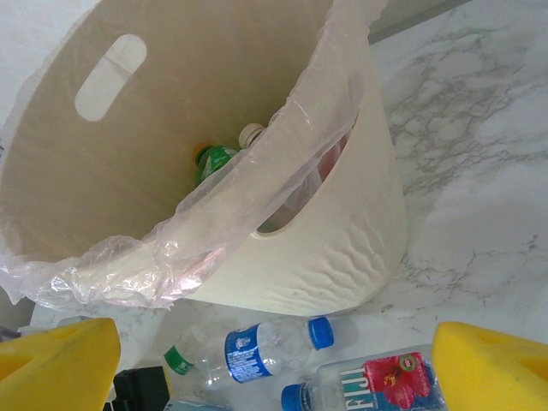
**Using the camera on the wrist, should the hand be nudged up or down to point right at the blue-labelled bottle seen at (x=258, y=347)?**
Down

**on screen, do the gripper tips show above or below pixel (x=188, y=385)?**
Above

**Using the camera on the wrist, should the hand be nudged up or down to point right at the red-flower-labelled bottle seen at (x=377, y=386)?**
Down

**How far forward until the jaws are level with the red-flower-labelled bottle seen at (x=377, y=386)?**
~13 centimetres

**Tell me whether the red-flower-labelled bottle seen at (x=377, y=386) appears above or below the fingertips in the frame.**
Below

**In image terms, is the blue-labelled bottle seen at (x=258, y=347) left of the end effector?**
Yes

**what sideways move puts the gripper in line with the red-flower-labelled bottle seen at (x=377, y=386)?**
Right: 9 centimetres

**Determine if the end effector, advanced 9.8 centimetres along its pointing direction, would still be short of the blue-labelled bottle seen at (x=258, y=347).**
Yes

